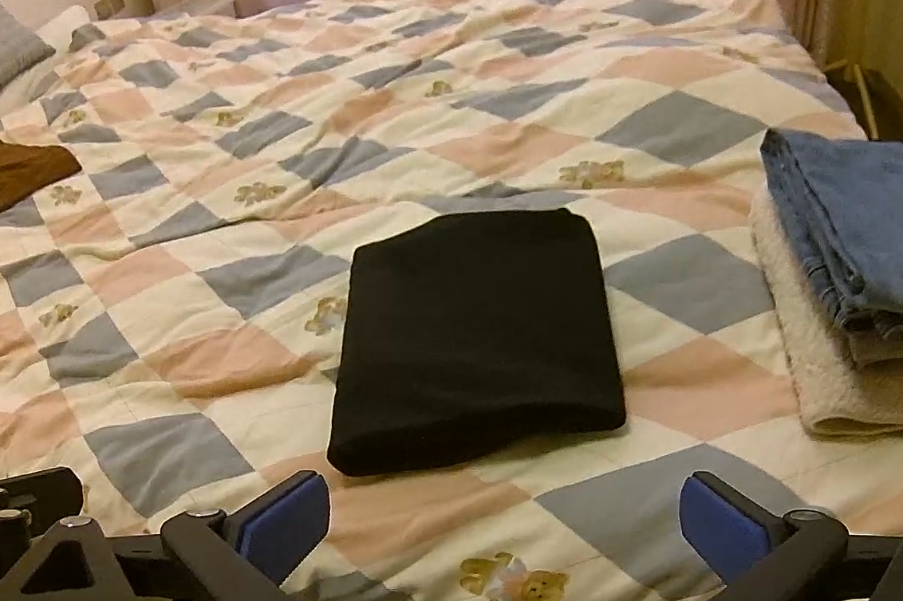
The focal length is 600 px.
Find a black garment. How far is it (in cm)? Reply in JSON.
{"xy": [477, 333], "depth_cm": 51.5}
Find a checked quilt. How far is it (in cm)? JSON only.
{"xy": [203, 314], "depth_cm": 63.3}
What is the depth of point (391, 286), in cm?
56.1
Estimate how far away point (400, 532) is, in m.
0.437
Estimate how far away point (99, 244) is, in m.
0.782
